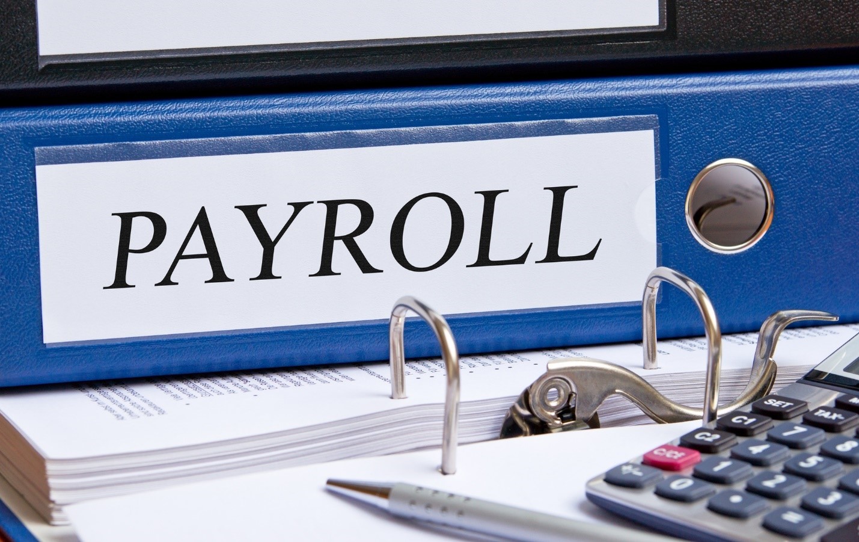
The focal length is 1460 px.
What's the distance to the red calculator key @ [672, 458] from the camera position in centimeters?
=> Looks like 35.1 centimeters.
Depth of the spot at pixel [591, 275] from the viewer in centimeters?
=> Approximately 45.0 centimeters.
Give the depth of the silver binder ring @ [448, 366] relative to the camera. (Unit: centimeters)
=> 36.6 centimeters, roughly.
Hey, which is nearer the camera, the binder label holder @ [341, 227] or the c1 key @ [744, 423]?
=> The c1 key is closest.
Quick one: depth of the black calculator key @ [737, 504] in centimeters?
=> 32.6 centimeters or so.
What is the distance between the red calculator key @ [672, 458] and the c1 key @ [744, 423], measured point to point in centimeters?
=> They're about 2.7 centimeters apart.
